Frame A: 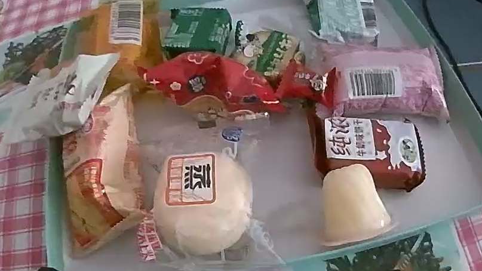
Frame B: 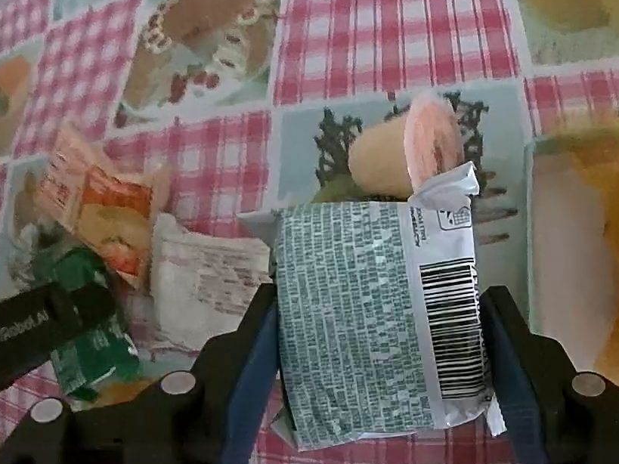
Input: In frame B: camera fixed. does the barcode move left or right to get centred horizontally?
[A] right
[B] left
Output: [B] left
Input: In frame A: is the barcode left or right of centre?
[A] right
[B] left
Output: [B] left
